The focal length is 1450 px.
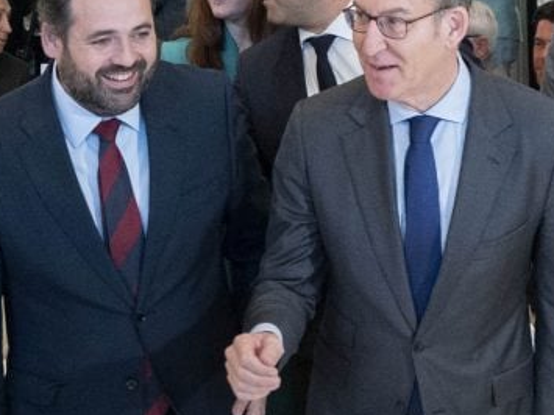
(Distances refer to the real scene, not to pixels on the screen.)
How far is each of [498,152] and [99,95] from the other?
66 cm

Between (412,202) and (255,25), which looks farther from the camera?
(255,25)

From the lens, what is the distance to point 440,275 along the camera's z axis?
7.71 feet

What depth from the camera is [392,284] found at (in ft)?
7.73

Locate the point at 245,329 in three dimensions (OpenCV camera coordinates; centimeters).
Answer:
(-5, 20, 238)

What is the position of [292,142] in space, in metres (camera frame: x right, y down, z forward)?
(0.03, -0.11, 2.47)

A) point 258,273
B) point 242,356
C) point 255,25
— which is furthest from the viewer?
point 255,25

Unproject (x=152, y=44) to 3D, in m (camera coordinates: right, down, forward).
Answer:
(-0.20, -0.26, 2.33)

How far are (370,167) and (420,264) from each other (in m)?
0.18

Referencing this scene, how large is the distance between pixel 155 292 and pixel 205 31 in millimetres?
1354

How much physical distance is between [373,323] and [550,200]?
360 mm

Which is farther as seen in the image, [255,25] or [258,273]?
[255,25]

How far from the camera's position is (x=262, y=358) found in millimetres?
2168

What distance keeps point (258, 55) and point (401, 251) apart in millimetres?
925

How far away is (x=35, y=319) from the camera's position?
2.39 m

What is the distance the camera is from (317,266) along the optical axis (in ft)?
8.09

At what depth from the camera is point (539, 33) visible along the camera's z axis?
14.6 ft

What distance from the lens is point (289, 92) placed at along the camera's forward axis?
10.1ft

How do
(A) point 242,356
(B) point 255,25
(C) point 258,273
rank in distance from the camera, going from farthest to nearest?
(B) point 255,25 > (C) point 258,273 > (A) point 242,356

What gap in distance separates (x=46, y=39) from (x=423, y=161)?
2.13 feet

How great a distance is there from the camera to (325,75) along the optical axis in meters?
3.11

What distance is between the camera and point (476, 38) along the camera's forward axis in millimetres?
4210
